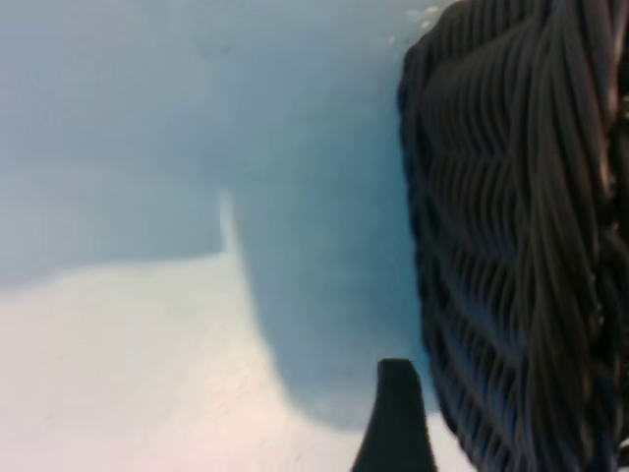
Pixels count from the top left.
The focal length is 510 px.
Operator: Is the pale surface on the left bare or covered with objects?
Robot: The pale surface on the left is bare, with only shadows on it.
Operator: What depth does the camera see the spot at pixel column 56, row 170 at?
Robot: about 12.4 centimetres
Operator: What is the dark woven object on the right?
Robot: It looks like a wicker-style basket.
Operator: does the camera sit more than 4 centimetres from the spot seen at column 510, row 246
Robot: yep
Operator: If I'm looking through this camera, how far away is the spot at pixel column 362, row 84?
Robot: about 15.2 centimetres
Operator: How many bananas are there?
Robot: There are no bananas in view.
